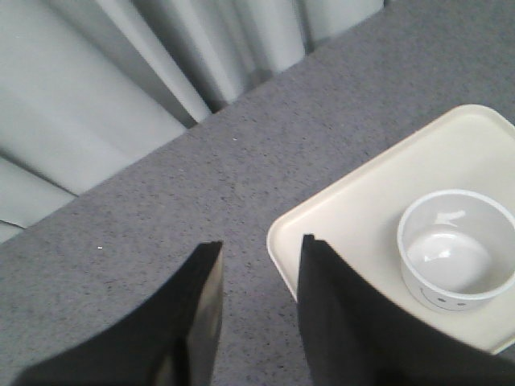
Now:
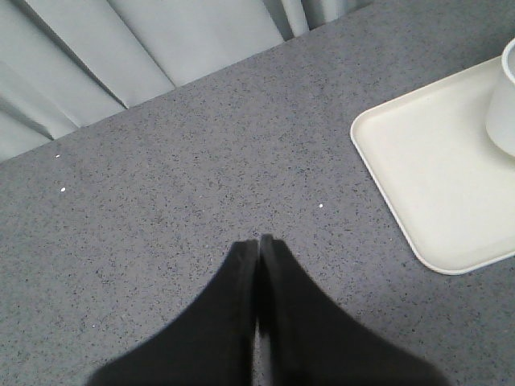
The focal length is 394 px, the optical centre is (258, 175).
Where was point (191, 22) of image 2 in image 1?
[76, 136]
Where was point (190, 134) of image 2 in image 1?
[98, 257]
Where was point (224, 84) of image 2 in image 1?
[128, 189]
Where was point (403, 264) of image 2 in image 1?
out of view
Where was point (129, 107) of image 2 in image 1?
[25, 227]
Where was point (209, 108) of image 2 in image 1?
[116, 222]
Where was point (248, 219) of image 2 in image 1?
hidden
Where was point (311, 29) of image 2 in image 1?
[213, 112]
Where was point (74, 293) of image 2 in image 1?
out of view
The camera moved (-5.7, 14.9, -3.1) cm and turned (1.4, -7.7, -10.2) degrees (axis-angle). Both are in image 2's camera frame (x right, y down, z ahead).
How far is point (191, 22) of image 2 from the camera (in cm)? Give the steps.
Same point in image 1: (76, 136)
Lens distortion: small
With the camera's turn undone = (76, 136) rotated by (-1.4, 7.7, 10.2) degrees = (145, 122)
Disparity in y = 122 − 22 = 100 px
Pixels from centre = 122 − 175 = -53 px
Depth = (focal length × move down − pixels from centre × move ahead) ÷ disparity = (394 × 14.9 − (-53) × (-3.1)) ÷ 100 = (5870.6 − 164.3) ÷ 100 = 5706.3 ÷ 100 = 57.1 cm
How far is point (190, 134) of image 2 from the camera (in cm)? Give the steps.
Same point in image 1: (98, 257)
Lens distortion: small
With the camera's turn undone = (98, 257) rotated by (-1.4, 7.7, 10.2) degrees = (144, 239)
Disparity in y = 239 − 134 = 105 px
Pixels from centre = 239 − 175 = 64 px
Depth = (focal length × move down − pixels from centre × move ahead) ÷ disparity = (394 × 14.9 − 64 × (-3.1)) ÷ 105 = (5870.6 − (-198.4)) ÷ 105 = 6069 ÷ 105 = 57.8 cm
